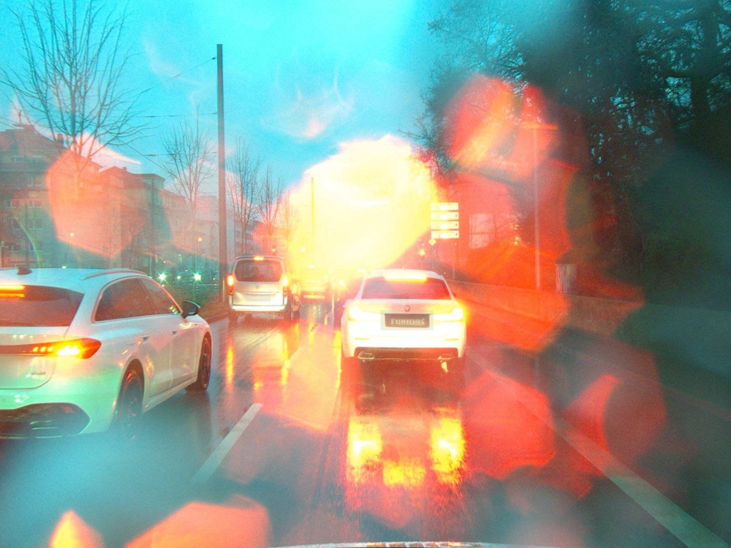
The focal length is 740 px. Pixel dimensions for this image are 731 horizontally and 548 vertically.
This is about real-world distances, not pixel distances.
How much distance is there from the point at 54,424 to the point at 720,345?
8.45 metres

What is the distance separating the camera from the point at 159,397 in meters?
6.96

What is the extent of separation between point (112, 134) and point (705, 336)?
11.6 m

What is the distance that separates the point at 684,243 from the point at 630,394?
2807 millimetres

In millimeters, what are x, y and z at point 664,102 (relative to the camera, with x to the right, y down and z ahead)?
(7479, -4110, 18258)

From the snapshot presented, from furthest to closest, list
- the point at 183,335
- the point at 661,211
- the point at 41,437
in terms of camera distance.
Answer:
the point at 661,211, the point at 183,335, the point at 41,437

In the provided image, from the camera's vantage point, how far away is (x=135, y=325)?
6.45m

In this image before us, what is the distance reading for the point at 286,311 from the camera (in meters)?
20.4

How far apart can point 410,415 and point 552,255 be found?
1617 cm

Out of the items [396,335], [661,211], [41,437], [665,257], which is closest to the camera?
[41,437]

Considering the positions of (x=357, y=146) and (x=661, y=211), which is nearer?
(x=661, y=211)

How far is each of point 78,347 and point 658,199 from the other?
16.2 m

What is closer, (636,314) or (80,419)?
(80,419)

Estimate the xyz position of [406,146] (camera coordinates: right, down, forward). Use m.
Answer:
(2.63, -7.64, 46.47)

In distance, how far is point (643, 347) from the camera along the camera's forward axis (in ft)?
41.4

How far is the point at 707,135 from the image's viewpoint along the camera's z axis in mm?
14406

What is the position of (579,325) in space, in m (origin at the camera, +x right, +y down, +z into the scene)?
(4.84, 1.12, 16.57)

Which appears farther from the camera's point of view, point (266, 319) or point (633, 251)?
point (266, 319)

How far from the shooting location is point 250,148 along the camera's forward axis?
35305 millimetres

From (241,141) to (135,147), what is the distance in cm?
2005

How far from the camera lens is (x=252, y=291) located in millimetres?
20313

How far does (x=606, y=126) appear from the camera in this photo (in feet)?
56.7

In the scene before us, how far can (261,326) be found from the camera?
20102mm
